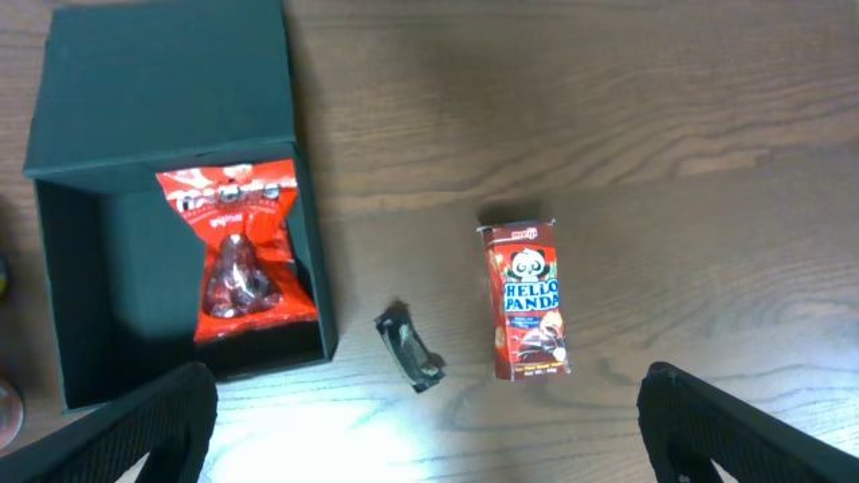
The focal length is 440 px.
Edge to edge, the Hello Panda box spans 6.3cm.
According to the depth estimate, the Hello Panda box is 39.7cm from the camera.
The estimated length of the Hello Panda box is 14.0cm.
